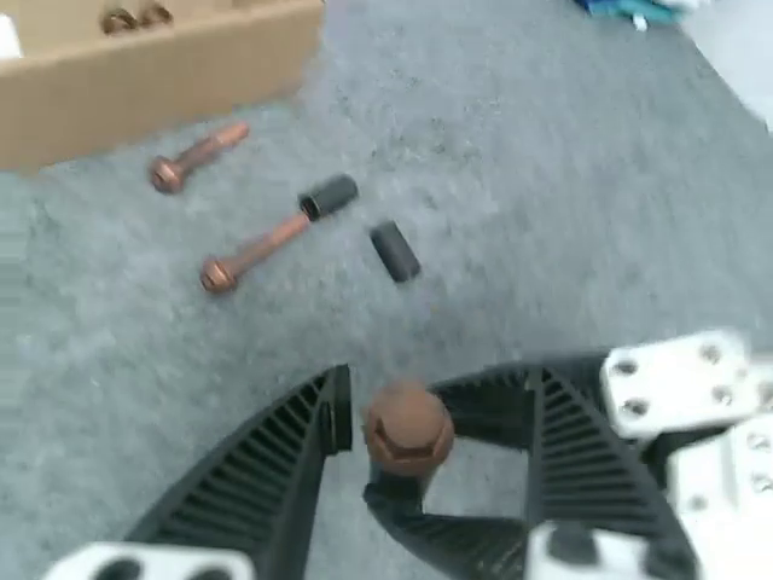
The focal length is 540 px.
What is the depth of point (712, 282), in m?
0.45
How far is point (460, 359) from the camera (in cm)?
32.7
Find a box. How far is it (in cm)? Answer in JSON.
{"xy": [158, 85], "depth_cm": 28.2}
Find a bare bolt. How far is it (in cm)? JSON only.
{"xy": [199, 156], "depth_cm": 31.3}
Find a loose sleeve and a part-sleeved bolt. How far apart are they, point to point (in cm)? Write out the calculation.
Loose sleeve: pixel (395, 253), depth: about 32.6 cm
Part-sleeved bolt: pixel (260, 248), depth: about 30.1 cm
Offset in the image plane: about 7.5 cm
Depth offset = 32.6 - 30.1 = 2.5 cm
Straight-line distance = sqrt(offset in the image plane^2 + depth offset^2) = sqrt(7.5^2 + 2.5^2) = 7.9 cm
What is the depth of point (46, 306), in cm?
25.8
